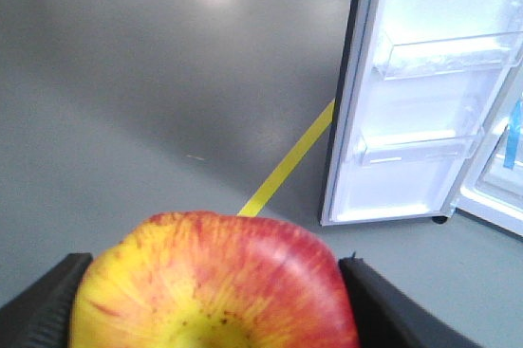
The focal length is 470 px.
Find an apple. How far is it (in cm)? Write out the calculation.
Location: (214, 313)
Edge pixels: (72, 313), (351, 313)
Size in the image = 351 - 72 = 279 px
Actual size ≈ 5.7 cm
Distance = focal length · actual size / size in the image = 470 · 5.7 / 279 = 9.6 cm
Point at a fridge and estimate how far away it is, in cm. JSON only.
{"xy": [426, 140], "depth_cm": 113.2}
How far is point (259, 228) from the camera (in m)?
0.104
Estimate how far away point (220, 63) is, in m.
2.100
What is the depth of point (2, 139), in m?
1.892
